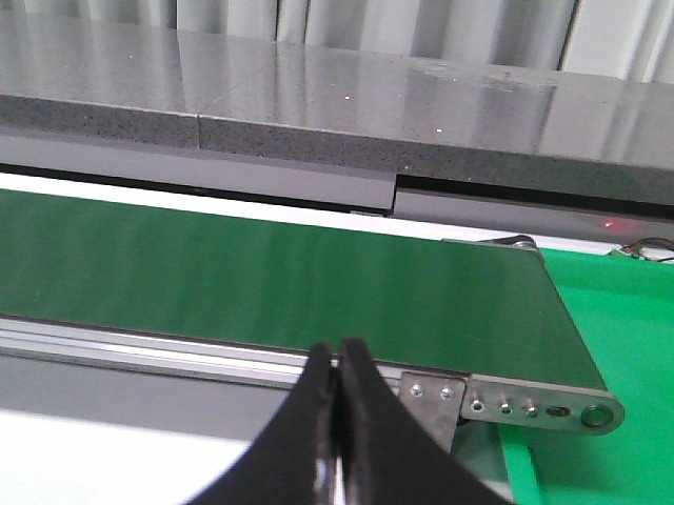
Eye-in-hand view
[request] Is the green bin at <621, 327> less than 80 centimeters from where the fingers end?
[reply] yes
